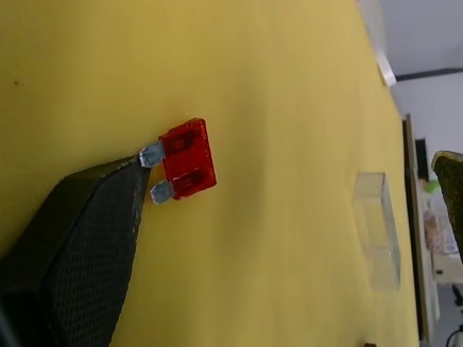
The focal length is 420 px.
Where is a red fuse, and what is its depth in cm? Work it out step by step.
Pixel: (182, 149)
Opposite edges: (169, 131), (190, 196)
Span in pixels = √((190 − 169)² + (196 − 131)²) = 68 px
Real span ≈ 1.7 cm
Depth = focal length × real span / span in pixels = 420 × 1.7 / 68 = 10.5 cm
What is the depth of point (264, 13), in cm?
18.8
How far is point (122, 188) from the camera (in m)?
0.080
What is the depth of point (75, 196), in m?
0.069
